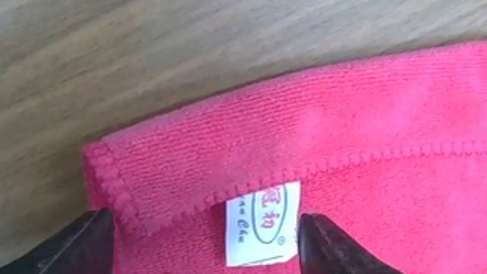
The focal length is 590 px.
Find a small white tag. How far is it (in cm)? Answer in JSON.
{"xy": [263, 224], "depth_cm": 18.1}
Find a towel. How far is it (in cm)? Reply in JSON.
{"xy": [466, 182], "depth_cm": 20.1}
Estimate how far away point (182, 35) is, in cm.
16.7
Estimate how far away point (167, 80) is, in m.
0.169
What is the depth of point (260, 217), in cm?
18.0
